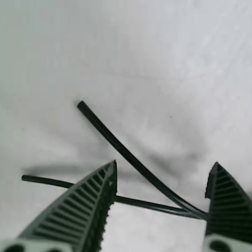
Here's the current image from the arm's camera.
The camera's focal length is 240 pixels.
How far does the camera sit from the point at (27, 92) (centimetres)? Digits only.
12.2

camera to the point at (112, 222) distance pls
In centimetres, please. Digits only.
14.8

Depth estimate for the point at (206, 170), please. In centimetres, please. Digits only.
13.2

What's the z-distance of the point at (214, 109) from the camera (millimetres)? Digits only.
120

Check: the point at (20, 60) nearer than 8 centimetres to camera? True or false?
false

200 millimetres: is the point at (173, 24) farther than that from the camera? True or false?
false

